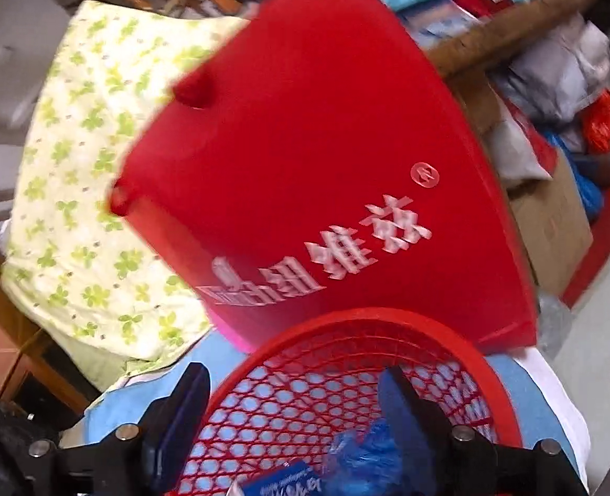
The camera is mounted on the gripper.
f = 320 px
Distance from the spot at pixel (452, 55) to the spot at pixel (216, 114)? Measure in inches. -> 14.9in
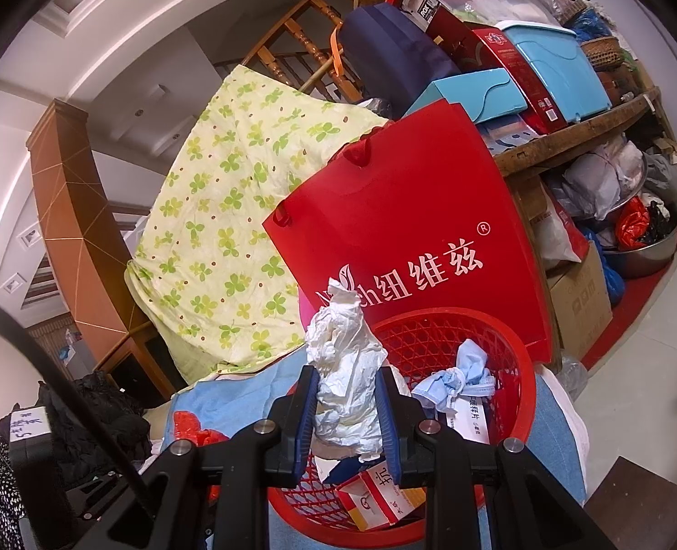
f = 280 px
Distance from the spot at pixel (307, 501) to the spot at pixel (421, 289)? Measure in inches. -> 9.9in
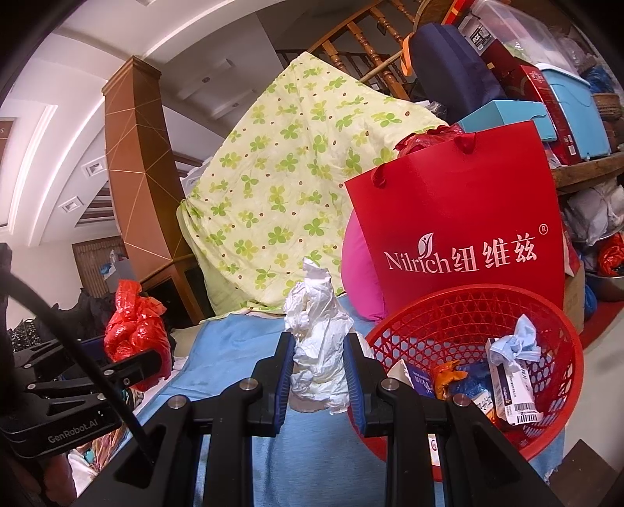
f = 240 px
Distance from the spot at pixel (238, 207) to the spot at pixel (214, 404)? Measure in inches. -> 52.8in
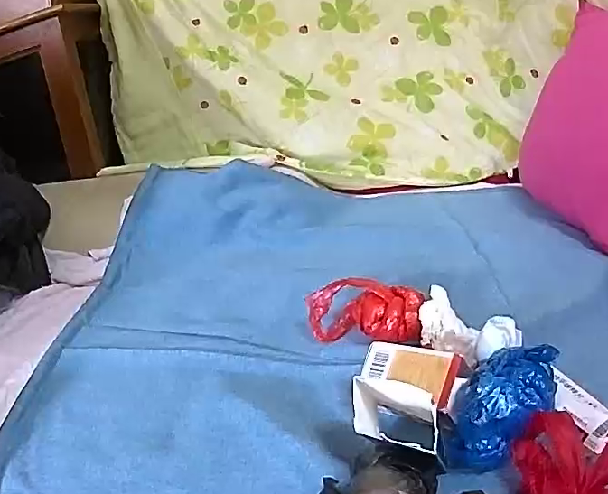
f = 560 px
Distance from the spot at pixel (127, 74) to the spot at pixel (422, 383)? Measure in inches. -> 43.6in
